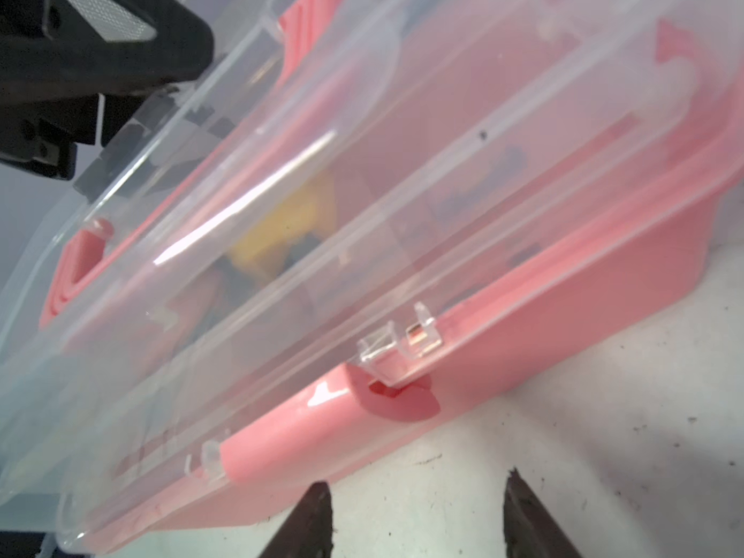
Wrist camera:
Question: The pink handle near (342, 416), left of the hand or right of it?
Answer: left

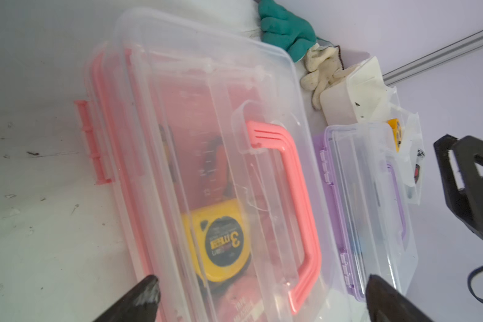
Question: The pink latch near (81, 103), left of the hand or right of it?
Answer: left

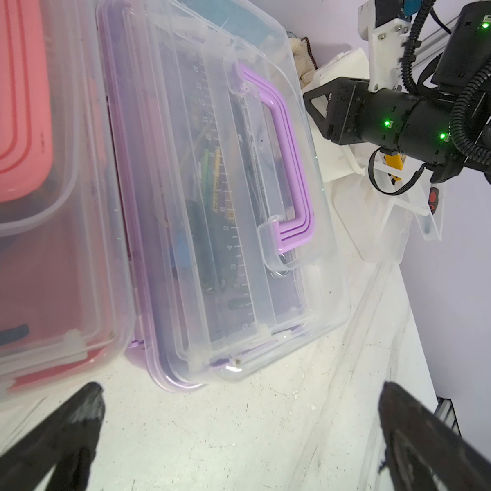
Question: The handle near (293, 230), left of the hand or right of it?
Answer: right

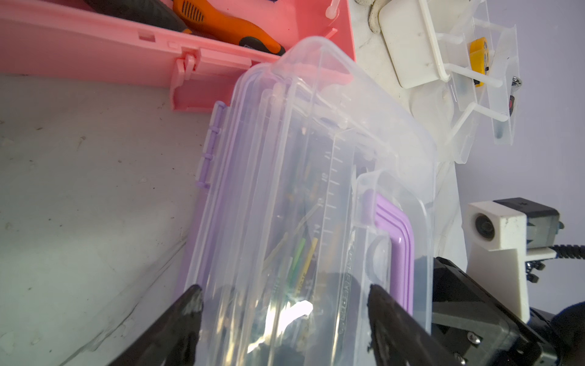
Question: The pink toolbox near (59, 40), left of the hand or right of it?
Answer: left

